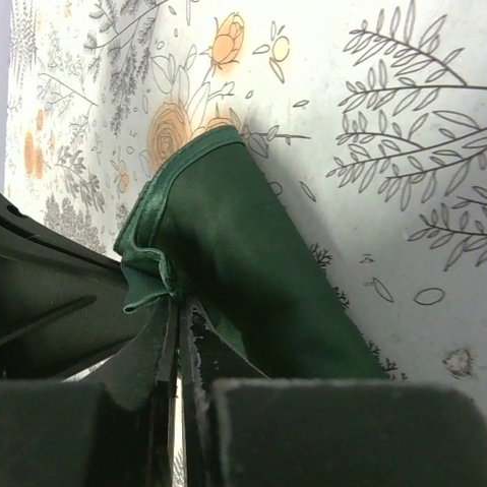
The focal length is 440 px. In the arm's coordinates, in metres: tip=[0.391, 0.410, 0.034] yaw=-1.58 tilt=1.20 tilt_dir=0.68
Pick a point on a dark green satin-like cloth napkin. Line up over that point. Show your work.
Dark green satin-like cloth napkin: at (208, 244)
Going straight down, the gripper lands at: (243, 295)
Offset right in the picture ≈ 0.012 m (measured parallel to the ground, though from here the point appears left of the landing spot)
Offset up in the picture ≈ 0.020 m
Picture right, in the arm's axes = (cos(yaw), sin(yaw)) = (cos(-1.58), sin(-1.58)) = (-0.009, -1.000)
Picture up, in the arm's axes = (-sin(yaw), cos(yaw)) = (1.000, -0.009)
Move = offset right × picture right + offset up × picture up = 0.012 × (-0.009, -1.000) + 0.020 × (1.000, -0.009) = (0.020, -0.012) m
Target = tip + move = (0.391, 0.410) + (0.020, -0.012) = (0.411, 0.398) m
Length of the move = √(0.020² + (-0.012)²) = 0.023 m
Lined up already (within 0.02 m)? 0.023 ≥ 0.02, so no
